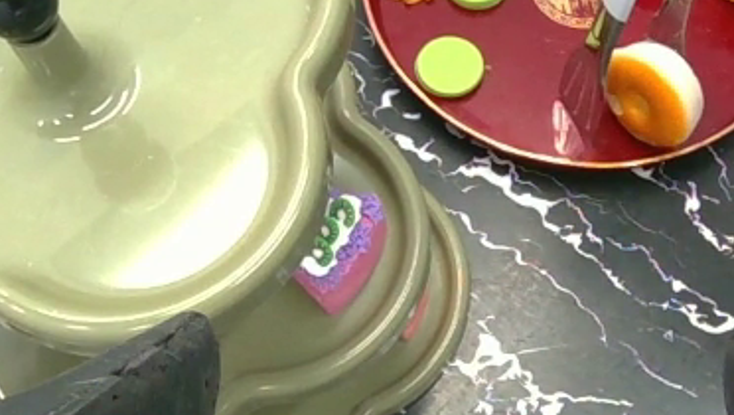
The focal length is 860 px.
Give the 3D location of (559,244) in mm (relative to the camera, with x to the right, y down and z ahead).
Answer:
(120, 23, 518)

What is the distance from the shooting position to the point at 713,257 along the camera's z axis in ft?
1.660

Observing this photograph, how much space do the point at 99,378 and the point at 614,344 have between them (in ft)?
1.389

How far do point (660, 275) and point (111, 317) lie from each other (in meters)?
0.356

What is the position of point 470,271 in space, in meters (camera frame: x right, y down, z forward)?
(0.065, 0.039, 0.516)

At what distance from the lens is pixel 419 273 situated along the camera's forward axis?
372 mm

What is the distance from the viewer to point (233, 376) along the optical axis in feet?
1.196

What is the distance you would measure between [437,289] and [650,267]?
132mm

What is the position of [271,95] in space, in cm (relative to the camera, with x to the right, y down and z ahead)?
(-3.0, -3.6, 28.8)

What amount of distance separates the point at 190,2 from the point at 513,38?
31.3 cm

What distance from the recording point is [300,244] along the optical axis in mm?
267

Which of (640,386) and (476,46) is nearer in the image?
(640,386)

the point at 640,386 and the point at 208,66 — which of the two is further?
the point at 640,386

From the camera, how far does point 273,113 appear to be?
28.5 cm

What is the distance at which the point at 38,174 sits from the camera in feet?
0.937

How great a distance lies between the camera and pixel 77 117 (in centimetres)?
29.2

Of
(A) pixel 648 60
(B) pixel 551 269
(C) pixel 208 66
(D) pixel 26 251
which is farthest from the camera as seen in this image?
(B) pixel 551 269

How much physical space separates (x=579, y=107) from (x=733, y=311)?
16.3 centimetres

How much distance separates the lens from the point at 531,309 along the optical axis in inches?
19.83

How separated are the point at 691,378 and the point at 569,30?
24.5 cm

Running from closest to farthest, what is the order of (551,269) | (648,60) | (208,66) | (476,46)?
(208,66) → (648,60) → (551,269) → (476,46)

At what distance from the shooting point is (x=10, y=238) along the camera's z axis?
27.7 centimetres

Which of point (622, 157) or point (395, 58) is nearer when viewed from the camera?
point (622, 157)
